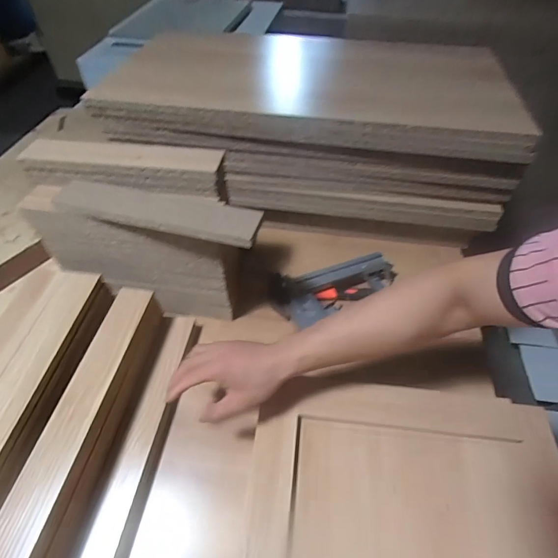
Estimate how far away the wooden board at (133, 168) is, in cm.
52.7
